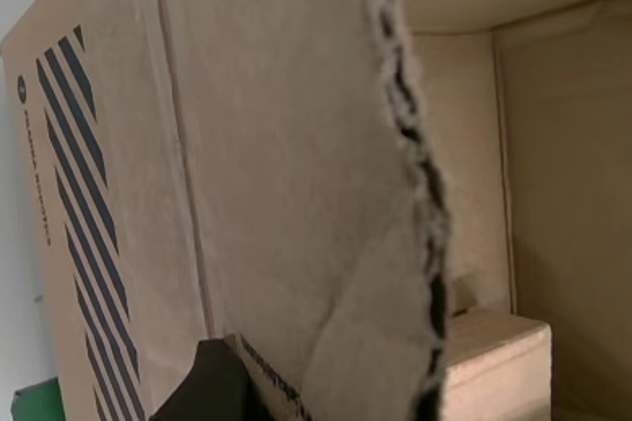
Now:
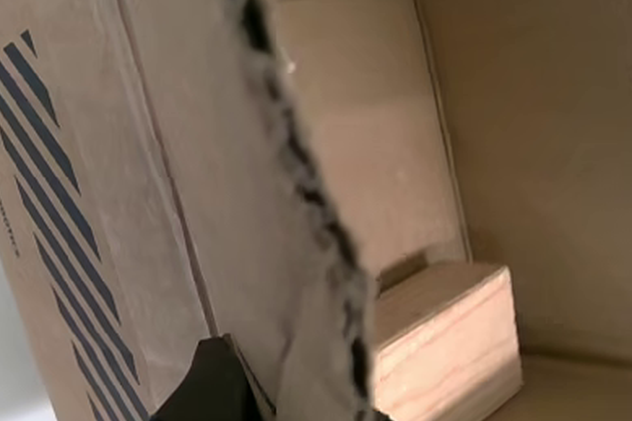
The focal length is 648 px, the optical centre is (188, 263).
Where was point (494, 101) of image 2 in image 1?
[556, 157]
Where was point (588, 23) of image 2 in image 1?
out of view
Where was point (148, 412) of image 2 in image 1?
moved
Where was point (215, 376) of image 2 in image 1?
on the gripper
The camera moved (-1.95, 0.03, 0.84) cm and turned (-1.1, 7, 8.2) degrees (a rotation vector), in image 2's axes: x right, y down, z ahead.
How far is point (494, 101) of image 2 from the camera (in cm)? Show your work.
Match in image 1: (556, 157)
Lens distortion: small
Without the rotation = (556, 157) rotated by (1.1, -7, -8.2) degrees = (441, 107)
Disparity in x = 441 - 494 = -53 px
Pixels from centre = 441 - 188 = 253 px
Depth = (focal length × move right - pixels from centre × move ahead) / disparity = (648 × (-1.95) - 253 × 0.84) / (-53) = (-1263.6 - 212.52) / (-53) = -1476.12 / (-53) = 27.9 cm
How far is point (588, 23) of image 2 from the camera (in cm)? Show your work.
Match in image 1: out of view, so can't triangulate
Depth ≈ 24.2 cm
